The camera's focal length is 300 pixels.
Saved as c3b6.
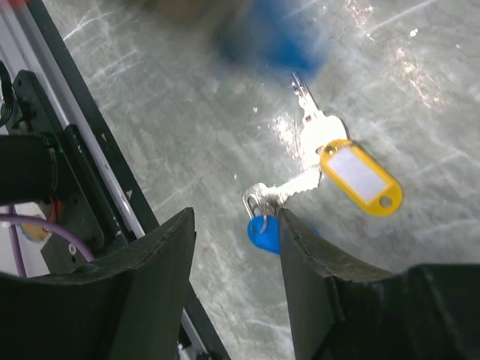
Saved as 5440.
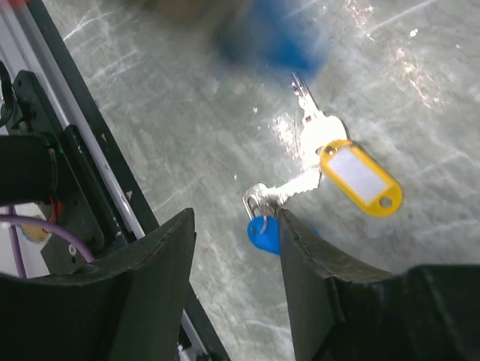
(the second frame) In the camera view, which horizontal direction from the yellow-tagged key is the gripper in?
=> left
